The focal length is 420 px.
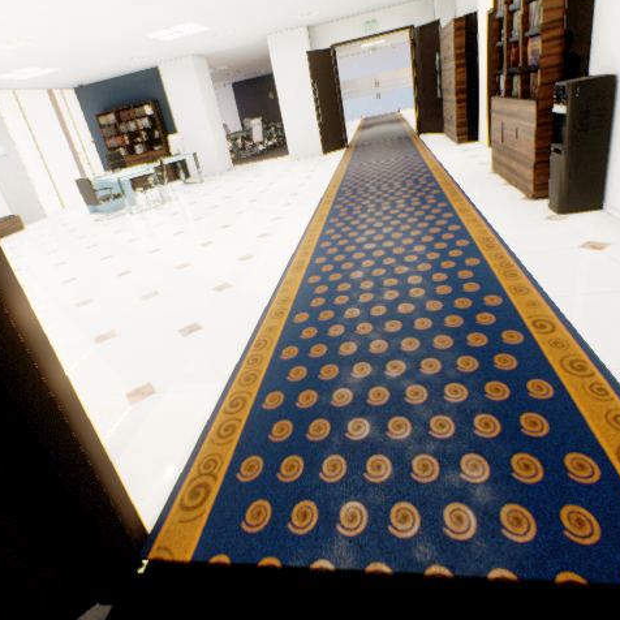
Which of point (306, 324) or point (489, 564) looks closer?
point (489, 564)

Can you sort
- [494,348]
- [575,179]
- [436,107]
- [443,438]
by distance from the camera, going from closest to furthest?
[443,438] → [494,348] → [575,179] → [436,107]

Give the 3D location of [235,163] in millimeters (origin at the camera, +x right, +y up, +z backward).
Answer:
(-2493, 4857, -13563)

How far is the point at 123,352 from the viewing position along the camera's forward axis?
3009 millimetres

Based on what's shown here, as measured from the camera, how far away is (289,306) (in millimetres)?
3162

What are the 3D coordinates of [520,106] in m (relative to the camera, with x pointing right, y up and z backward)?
(2.20, 2.14, -4.37)

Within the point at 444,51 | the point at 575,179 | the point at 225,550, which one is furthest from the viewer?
the point at 444,51

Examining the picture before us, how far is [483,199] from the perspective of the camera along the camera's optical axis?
186 inches

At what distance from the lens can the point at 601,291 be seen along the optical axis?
2.59 metres

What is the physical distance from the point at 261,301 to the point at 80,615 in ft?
7.50

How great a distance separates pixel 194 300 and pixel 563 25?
13.2ft

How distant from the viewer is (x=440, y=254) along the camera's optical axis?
3524 millimetres

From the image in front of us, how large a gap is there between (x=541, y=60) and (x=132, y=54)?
836 cm

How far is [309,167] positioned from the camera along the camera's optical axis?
9588 millimetres

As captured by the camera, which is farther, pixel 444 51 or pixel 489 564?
pixel 444 51

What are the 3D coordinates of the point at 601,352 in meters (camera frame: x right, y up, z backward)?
(1.42, -0.20, -2.09)

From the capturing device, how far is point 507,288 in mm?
2806

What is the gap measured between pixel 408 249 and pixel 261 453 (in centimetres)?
249

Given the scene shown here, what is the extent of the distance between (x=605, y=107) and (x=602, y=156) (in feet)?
1.30

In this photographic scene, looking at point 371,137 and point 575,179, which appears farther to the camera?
point 371,137

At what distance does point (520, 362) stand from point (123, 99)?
13.1 m

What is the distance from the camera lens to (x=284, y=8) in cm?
761

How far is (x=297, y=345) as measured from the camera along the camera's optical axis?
264 centimetres
